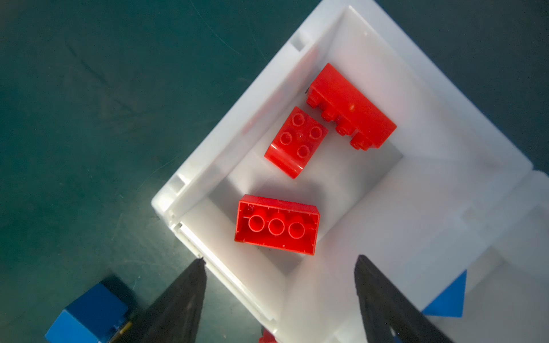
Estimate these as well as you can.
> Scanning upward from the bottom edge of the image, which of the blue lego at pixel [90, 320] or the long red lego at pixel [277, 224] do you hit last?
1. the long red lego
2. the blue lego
1
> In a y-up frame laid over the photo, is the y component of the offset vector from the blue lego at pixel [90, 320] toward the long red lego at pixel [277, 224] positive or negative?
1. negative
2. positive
2
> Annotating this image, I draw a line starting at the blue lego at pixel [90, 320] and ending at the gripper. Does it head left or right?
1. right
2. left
1
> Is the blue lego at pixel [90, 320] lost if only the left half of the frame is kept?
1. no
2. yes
1
